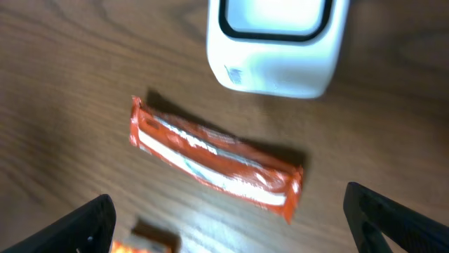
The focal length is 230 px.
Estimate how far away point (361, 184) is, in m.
0.183
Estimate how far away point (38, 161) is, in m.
0.266
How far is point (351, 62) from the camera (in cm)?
19.2
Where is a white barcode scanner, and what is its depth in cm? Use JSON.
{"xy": [275, 37], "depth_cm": 14.2}
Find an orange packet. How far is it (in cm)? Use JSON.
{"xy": [223, 162], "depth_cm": 19.3}
